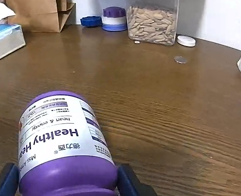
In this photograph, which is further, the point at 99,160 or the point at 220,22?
the point at 220,22

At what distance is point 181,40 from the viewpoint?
14.74 inches

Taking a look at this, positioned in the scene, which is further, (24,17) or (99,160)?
(24,17)

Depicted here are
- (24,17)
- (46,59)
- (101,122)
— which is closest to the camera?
(101,122)

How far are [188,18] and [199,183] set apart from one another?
0.38 metres

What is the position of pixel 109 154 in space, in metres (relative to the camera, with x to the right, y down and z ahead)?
(-0.006, 0.034, 0.115)

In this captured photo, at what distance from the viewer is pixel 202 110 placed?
222 mm

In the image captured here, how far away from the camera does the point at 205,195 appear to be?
0.14m

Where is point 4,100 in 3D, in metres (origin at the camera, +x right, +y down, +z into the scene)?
(-0.157, 0.001, 0.229)

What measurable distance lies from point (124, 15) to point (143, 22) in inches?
3.60

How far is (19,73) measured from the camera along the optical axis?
286 millimetres

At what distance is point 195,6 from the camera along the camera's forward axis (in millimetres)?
388

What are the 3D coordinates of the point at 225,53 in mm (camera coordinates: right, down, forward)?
(232, -96, 365)

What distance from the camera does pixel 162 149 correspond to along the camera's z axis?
177 millimetres

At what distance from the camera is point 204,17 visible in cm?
39.5

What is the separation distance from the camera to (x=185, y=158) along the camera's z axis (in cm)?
16.9

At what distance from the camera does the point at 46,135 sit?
10.2 centimetres

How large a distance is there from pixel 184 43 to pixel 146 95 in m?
0.20

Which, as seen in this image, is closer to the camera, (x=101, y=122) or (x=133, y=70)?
(x=101, y=122)

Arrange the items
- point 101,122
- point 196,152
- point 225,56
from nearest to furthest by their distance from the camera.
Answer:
point 196,152 → point 101,122 → point 225,56

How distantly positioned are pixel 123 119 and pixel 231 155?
0.414ft

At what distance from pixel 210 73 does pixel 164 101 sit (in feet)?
0.40

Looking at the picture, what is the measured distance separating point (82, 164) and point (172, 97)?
17.5 centimetres
